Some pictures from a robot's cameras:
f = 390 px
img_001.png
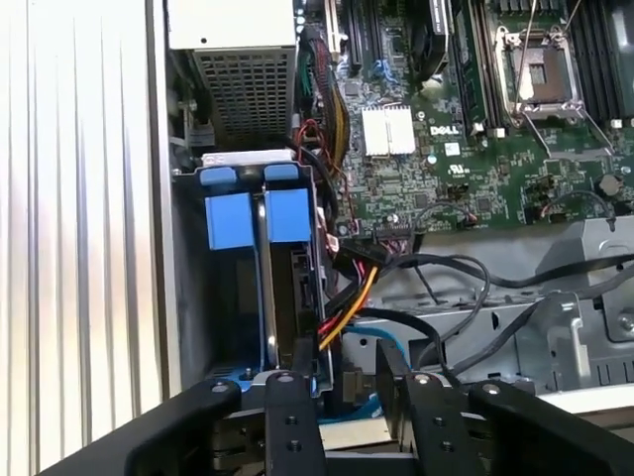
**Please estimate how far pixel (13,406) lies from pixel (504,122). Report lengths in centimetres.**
About 48.5cm

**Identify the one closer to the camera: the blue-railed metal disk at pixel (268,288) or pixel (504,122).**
The blue-railed metal disk at pixel (268,288)

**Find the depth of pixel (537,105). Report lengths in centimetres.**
About 36.5cm

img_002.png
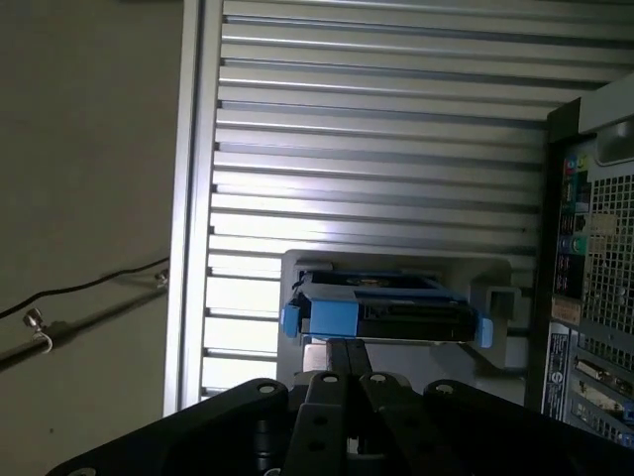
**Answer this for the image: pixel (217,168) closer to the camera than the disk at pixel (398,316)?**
No

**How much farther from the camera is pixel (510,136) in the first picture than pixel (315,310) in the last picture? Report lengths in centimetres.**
14.5cm

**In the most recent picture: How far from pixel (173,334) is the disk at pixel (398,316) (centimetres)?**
About 24.7cm

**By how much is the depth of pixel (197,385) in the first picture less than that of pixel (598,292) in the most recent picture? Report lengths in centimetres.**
19.0cm

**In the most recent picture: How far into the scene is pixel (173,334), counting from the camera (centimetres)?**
About 37.9cm

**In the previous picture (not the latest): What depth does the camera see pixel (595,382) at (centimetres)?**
About 25.8cm

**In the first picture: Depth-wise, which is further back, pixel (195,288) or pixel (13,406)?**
Pixel (13,406)

